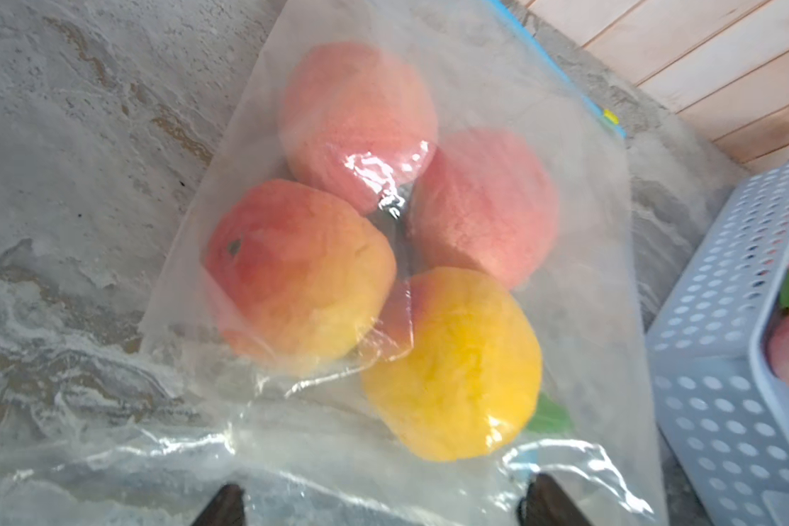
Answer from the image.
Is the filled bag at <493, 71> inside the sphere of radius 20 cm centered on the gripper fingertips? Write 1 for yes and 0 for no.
0
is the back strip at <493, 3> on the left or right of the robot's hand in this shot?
right
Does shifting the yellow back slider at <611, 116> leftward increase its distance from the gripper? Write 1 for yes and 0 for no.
0
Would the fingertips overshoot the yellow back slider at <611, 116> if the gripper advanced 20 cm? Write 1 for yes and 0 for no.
0
